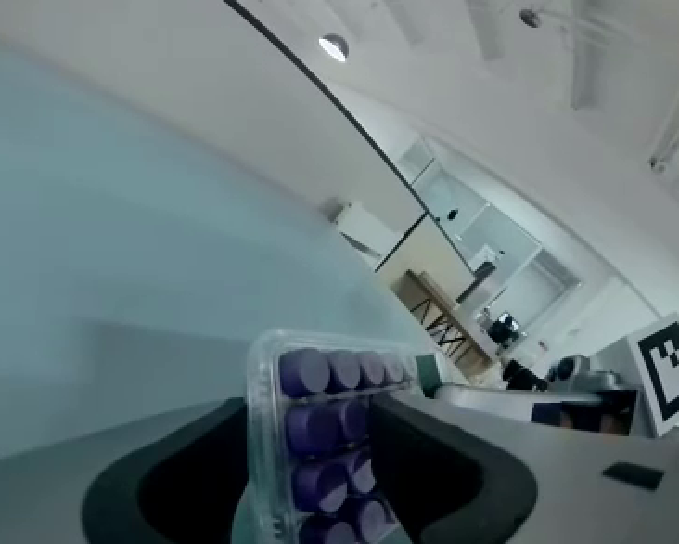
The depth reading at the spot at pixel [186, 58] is 359 mm.
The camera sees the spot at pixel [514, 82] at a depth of 3155 mm.
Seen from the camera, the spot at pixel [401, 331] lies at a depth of 483 mm.
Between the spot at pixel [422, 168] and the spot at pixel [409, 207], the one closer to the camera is the spot at pixel [409, 207].
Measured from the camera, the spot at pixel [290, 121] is 559 mm away.
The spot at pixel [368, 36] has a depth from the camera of 4359 mm.
